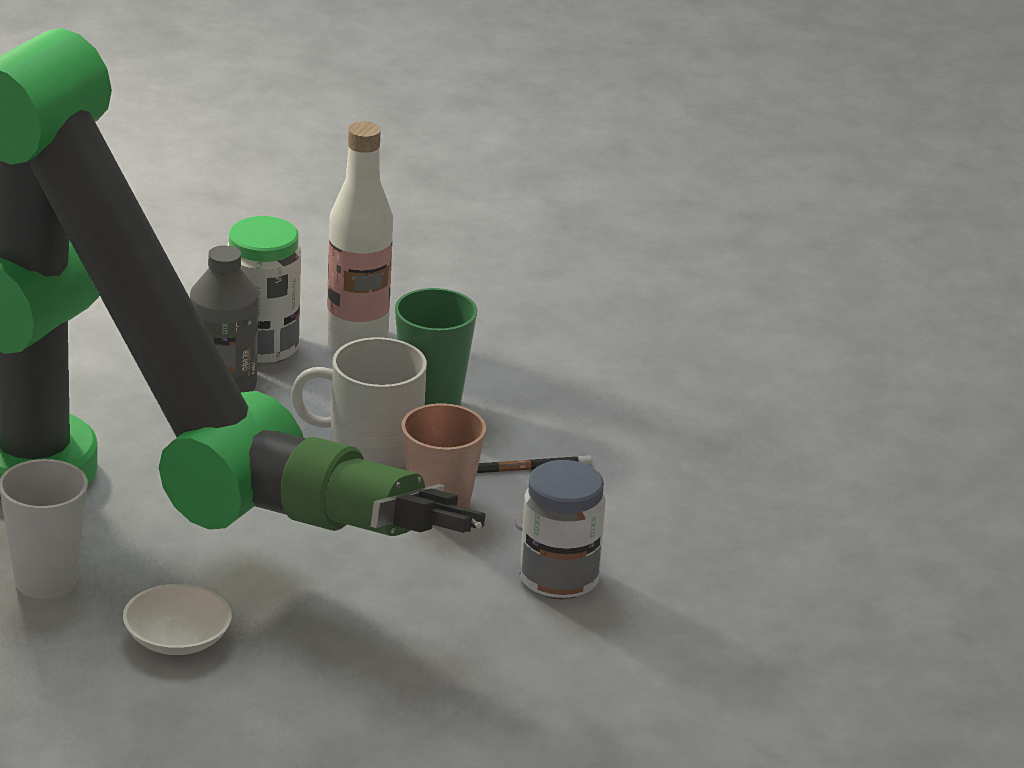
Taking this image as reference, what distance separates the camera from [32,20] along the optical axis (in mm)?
3780

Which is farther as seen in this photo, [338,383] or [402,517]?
[338,383]

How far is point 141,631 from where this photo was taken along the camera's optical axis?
2.797m

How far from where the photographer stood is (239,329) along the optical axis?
3.088 meters

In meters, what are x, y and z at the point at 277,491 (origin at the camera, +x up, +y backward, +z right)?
(-0.089, -2.782, -0.195)

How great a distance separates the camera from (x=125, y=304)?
2791 mm

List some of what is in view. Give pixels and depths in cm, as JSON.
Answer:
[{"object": "bottle", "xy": [360, 246], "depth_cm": 313.5}, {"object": "bowl", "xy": [177, 618], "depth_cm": 282.0}]

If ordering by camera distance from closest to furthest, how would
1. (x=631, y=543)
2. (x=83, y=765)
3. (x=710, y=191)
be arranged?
(x=83, y=765)
(x=631, y=543)
(x=710, y=191)

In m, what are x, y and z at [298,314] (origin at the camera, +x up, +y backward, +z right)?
(0.066, -3.176, -0.203)

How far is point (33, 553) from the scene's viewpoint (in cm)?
280.9

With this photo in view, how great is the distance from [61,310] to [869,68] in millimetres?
1243

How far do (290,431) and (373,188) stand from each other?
367 millimetres

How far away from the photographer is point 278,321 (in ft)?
10.343

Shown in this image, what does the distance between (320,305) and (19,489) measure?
525 mm

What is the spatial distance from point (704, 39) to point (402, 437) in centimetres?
97.4

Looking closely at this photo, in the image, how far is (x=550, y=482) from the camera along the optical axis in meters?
2.844

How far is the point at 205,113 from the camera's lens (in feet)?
11.845

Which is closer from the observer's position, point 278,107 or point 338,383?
point 338,383
